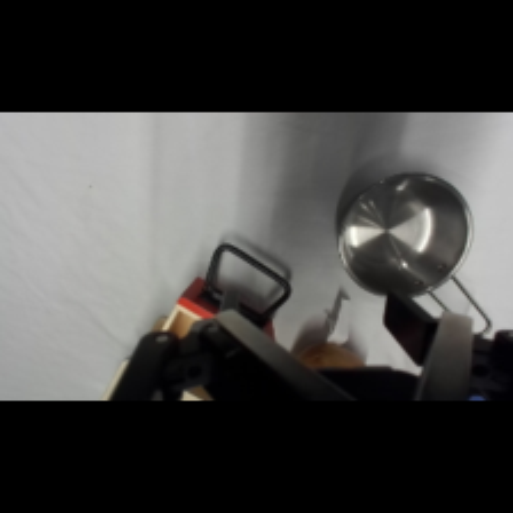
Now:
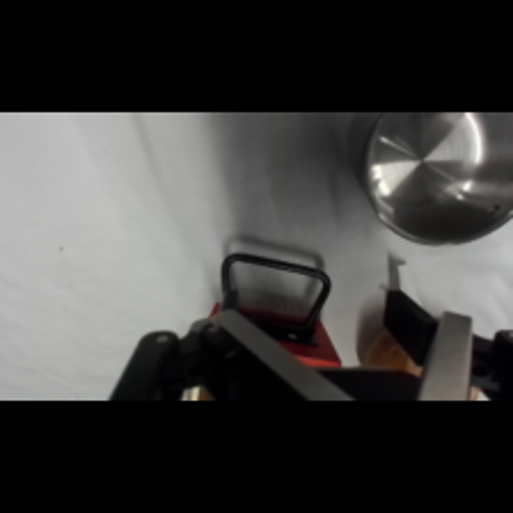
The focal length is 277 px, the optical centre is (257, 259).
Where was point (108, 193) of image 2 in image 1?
[148, 161]
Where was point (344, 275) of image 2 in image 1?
[302, 292]
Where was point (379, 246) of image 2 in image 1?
[335, 280]
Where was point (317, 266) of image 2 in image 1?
[285, 277]
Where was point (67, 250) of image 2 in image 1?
[94, 191]
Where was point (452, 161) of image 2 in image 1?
[406, 239]
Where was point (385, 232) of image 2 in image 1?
[342, 272]
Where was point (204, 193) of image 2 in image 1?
[222, 191]
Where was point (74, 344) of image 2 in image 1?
[66, 267]
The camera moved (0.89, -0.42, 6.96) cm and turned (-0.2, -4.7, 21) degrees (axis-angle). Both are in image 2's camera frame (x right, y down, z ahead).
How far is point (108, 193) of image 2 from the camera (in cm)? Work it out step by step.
Match in image 1: (148, 161)
Lens distortion: small
With the camera's turn undone = (148, 161) rotated by (0.2, 4.7, -21) degrees = (146, 203)
Shift in x = 146 − 108 = 38 px
Pixels from centre = 146 − 257 = -111 px
Depth = (focal length × move right − pixels from centre × move ahead) ÷ shift = (277 × 0.89 − (-111) × 6.96) ÷ 38 = (246.53 − (-772.56)) ÷ 38 = 1019.09 ÷ 38 = 26.8 cm
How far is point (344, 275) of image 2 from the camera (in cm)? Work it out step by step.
Match in image 1: (302, 292)
Lens distortion: small
With the camera's turn undone = (302, 292) rotated by (0.2, 4.7, -21) degrees = (334, 269)
Shift in x = 334 − 344 = -10 px
Pixels from centre = 334 − 257 = 77 px
Depth = (focal length × move right − pixels from centre × move ahead) ÷ shift = (277 × 0.89 − 77 × 6.96) ÷ (-10) = (246.53 − 535.92) ÷ (-10) = -289.39 ÷ (-10) = 28.9 cm
